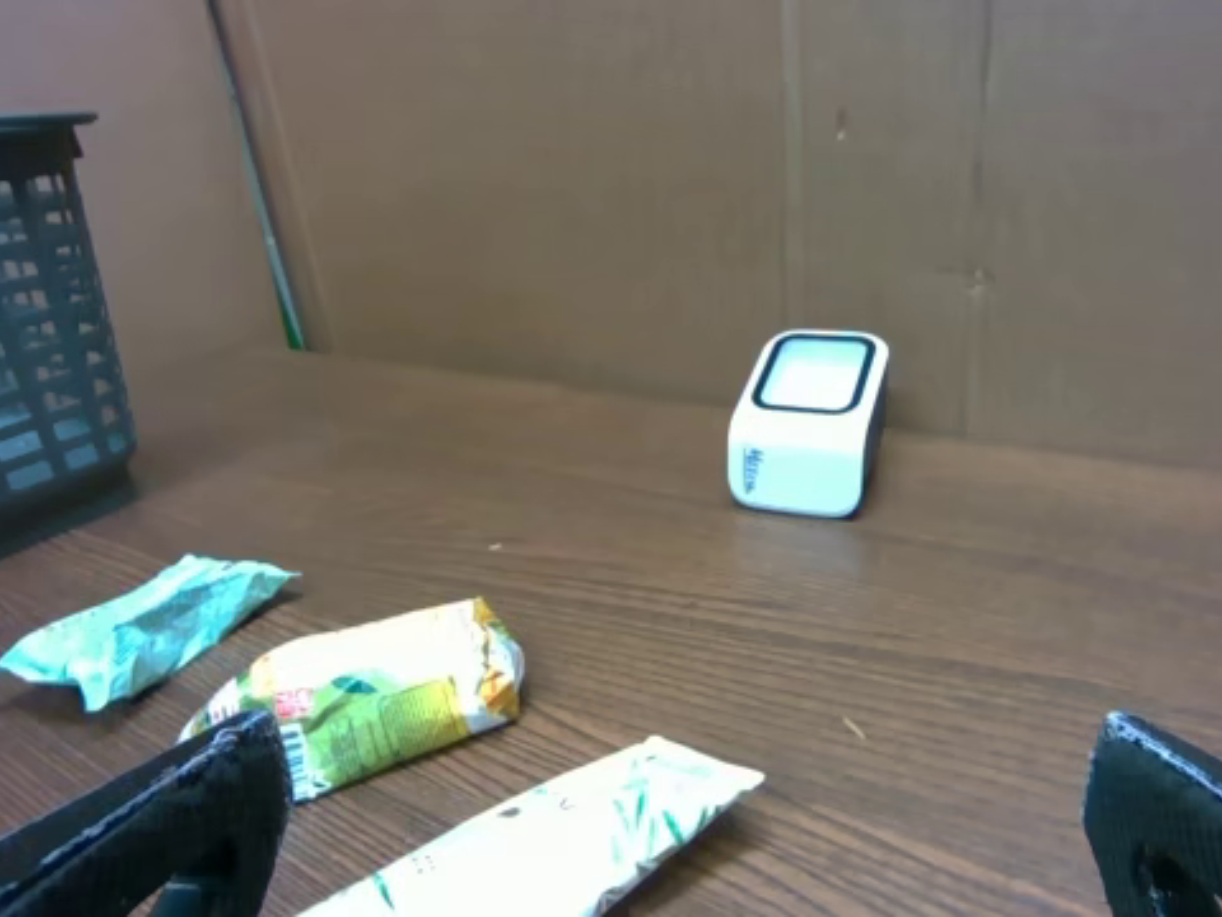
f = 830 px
(1) Could you tell me whether the teal packet at x=115, y=648 would fit into a gap 90 mm wide? Return a boolean.
Solution: true
(2) Depth of the white barcode scanner at x=805, y=424 from the viewer? Tell me briefly.
Solution: Roughly 523 mm from the viewpoint.
